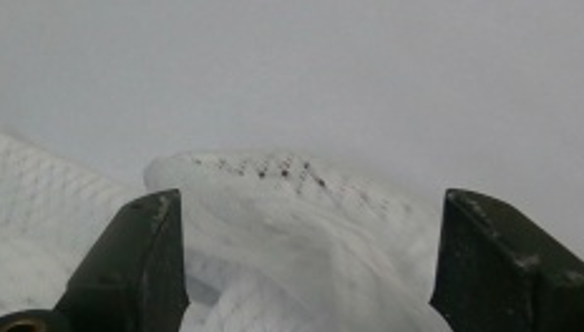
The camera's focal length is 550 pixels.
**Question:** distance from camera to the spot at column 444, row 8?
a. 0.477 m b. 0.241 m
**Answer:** b

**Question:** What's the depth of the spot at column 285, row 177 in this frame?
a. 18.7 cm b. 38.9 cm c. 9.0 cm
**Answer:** a

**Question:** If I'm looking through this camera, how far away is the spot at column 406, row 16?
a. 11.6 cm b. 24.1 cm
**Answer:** b

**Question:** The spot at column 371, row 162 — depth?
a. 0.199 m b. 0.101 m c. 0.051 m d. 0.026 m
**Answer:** a

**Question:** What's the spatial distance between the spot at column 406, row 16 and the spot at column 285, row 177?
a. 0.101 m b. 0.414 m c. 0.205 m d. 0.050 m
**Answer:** a

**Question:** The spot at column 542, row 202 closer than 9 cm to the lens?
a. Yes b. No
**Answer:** b

